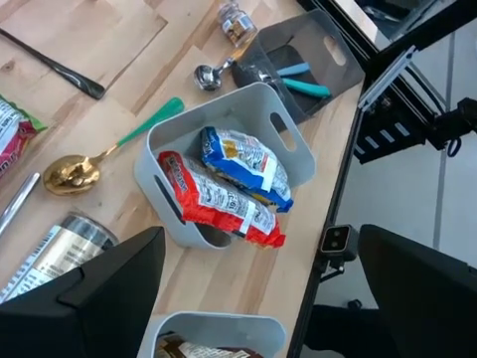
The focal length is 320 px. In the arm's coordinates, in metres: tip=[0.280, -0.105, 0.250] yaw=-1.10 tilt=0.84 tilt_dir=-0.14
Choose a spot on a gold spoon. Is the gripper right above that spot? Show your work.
Gold spoon: pixel (73, 174)
Where the gripper would land: (103, 268)
Gap right in the image ≈ -0.042 m
Gap up in the image ≈ 0.085 m
Image right, in the arm's axes = (cos(yaw), sin(yaw)) = (cos(-1.10), sin(-1.10)) = (0.454, -0.891)
Image up, in the arm's axes = (-sin(yaw), cos(yaw)) = (0.891, 0.454)
Move = gap right * image right + gap up * image up = -0.042 * (0.454, -0.891) + 0.085 * (0.891, 0.454) = (0.057, 0.076) m
Goal = tip + move = (0.280, -0.105) + (0.057, 0.076) = (0.337, -0.029) m
Distance to move = sqrt(0.057^2 + 0.076^2) = 0.095 m
Lined up (within 0.02 m)? 0.095 >= 0.02, so no
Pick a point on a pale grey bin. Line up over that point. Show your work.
Pale grey bin: pixel (242, 110)
Where the gripper would land: (103, 268)
Gap right in the image ≈ 0.152 m
Gap up in the image ≈ 0.210 m
Image right, in the arm's axes = (cos(yaw), sin(yaw)) = (cos(-1.10), sin(-1.10)) = (0.454, -0.891)
Image up, in the arm's axes = (-sin(yaw), cos(yaw)) = (0.891, 0.454)
Move = gap right * image right + gap up * image up = 0.152 * (0.454, -0.891) + 0.210 * (0.891, 0.454) = (0.256, -0.040) m
Goal = tip + move = (0.280, -0.105) + (0.256, -0.040) = (0.536, -0.145) m
Distance to move = sqrt(0.256^2 + (-0.040)^2) = 0.259 m
Lined up to begin with (within 0.02 m)? 0.259 >= 0.02, so no
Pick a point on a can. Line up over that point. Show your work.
Can: pixel (79, 239)
Where the gripper would land: (103, 268)
Gap right in the image ≈ -0.032 m
Gap up in the image ≈ 0.021 m
Image right, in the arm's axes = (cos(yaw), sin(yaw)) = (cos(-1.10), sin(-1.10)) = (0.454, -0.891)
Image up, in the arm's axes = (-sin(yaw), cos(yaw)) = (0.891, 0.454)
Move = gap right * image right + gap up * image up = -0.032 * (0.454, -0.891) + 0.021 * (0.891, 0.454) = (0.004, 0.038) m
Goal = tip + move = (0.280, -0.105) + (0.004, 0.038) = (0.284, -0.067) m
Distance to move = sqrt(0.004^2 + 0.038^2) = 0.038 m
Lined up to begin with (within 0.02 m)? 0.038 >= 0.02, so no
